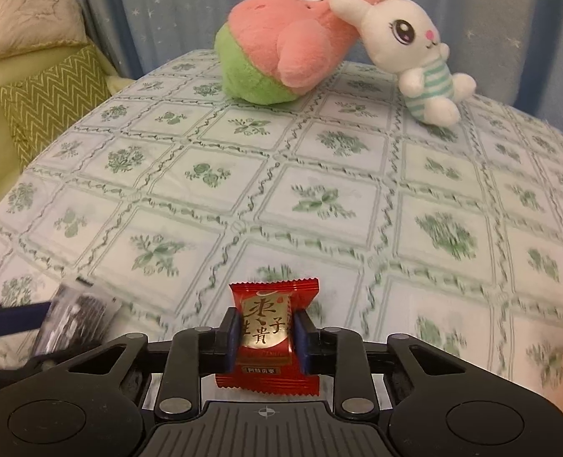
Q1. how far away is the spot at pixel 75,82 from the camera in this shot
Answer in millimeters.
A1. ~804 millimeters

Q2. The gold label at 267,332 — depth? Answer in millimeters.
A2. ~124 millimeters

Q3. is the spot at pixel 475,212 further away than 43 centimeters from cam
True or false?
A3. false

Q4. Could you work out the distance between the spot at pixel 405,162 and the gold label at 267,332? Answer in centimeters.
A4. ~22.1 centimeters

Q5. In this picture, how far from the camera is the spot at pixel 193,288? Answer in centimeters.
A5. ~19.3 centimeters

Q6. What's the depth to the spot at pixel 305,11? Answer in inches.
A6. ~10.7 inches

